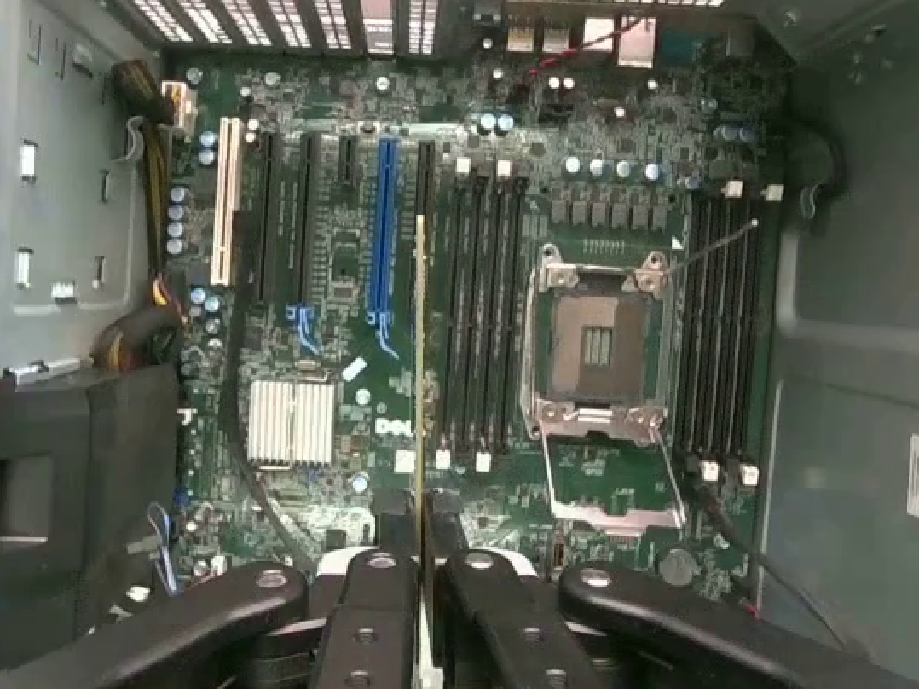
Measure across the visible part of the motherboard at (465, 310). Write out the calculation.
Actual size ~ 30.6 cm
Edge pixels: (188, 301), (769, 320)
Size in pixels = sqrt((769 - 188)**2 + (320 - 301)**2) = 581 px
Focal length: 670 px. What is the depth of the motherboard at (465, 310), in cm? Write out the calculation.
Distance from the camera = focal length * actual size / size in pixels = 670 * 30.6 / 581 = 35.3 cm
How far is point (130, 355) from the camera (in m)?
0.295
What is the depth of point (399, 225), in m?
0.357
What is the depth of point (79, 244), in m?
0.282
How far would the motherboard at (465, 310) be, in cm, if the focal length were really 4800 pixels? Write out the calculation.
Distance from the camera = focal length * actual size / size in pixels = 4800 * 30.6 / 581 = 252.8 cm
